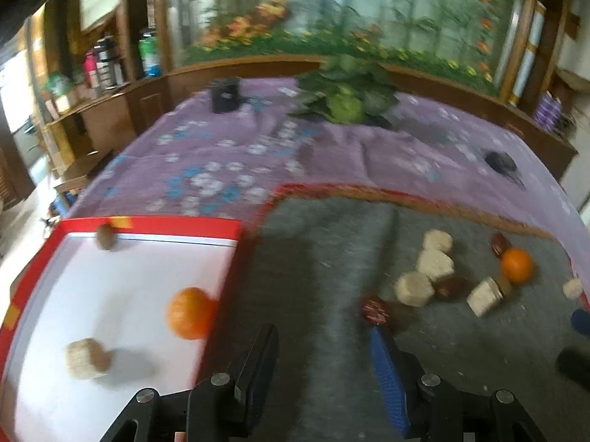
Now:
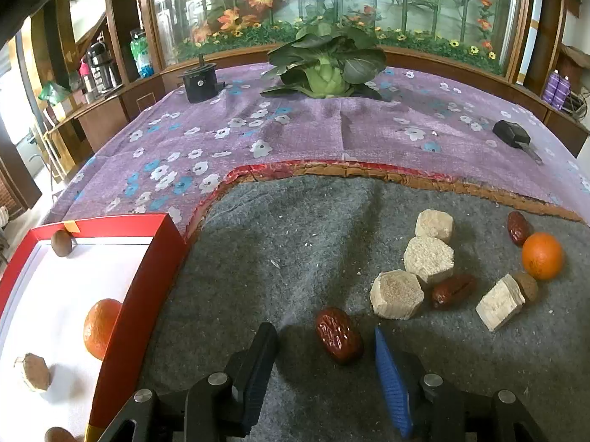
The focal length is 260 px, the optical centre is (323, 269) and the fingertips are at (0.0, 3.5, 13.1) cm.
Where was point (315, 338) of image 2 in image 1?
[362, 317]
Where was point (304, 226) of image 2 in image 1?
[344, 238]
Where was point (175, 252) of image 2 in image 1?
[244, 252]
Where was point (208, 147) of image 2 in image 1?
[246, 161]
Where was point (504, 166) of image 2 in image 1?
[491, 193]
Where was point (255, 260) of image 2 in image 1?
[310, 261]
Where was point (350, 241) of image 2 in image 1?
[381, 251]
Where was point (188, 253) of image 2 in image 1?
[252, 254]
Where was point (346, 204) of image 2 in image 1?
[374, 222]
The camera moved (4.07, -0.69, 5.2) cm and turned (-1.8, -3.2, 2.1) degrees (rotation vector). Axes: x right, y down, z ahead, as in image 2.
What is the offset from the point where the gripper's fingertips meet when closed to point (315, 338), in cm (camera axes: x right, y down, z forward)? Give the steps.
In image 1: (362, 317)
Lens distortion: small
With the camera's turn undone = (362, 317) rotated by (1.8, 3.2, -2.1) degrees = (378, 307)
Disparity in x = 378 − 315 = 63 px
Pixels from centre = 378 − 323 = 55 px
Depth = (focal length × move right − pixels from centre × move ahead) / disparity = (260 × 4.07 − 55 × 5.2) / 63 = (1058.2 − 286) / 63 = 772.2 / 63 = 12.3 cm
Right of the camera = (x − centre x) × depth / focal length = (315 − 323) × 12.3 / 260 = -0.4 cm
Down from the camera = (y − centre y) × depth / focal length = (338 − 269) × 12.3 / 260 = 3.3 cm
Offset = (right, down, depth) − fingertips = (-0.4, 3.3, 12.3) − (0.0, 3.5, 13.1) = (-0.4, -0.2, -0.8) cm
Would closing now pinch that exact spot? yes
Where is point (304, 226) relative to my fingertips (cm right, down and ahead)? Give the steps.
In image 1: (344, 238)
Lens distortion: small
With the camera's turn undone = (344, 238) rotated by (1.8, 3.2, -2.1) degrees = (358, 228)
Disparity in x = 358 − 304 = 54 px
Pixels from centre = 358 − 323 = 35 px
Depth = (focal length × move right − pixels from centre × move ahead) / disparity = (260 × 4.07 − 35 × 5.2) / 54 = (1058.2 − 182) / 54 = 876.2 / 54 = 16.2 cm
Right of the camera = (x − centre x) × depth / focal length = (304 − 323) × 16.2 / 260 = -1.2 cm
Down from the camera = (y − centre y) × depth / focal length = (226 − 269) × 16.2 / 260 = -2.7 cm
Offset = (right, down, depth) − fingertips = (-1.2, -2.7, 16.2) − (0.0, 3.5, 13.1) = (-1.2, -6.2, 3.1) cm
Would closing now pinch that exact spot? no
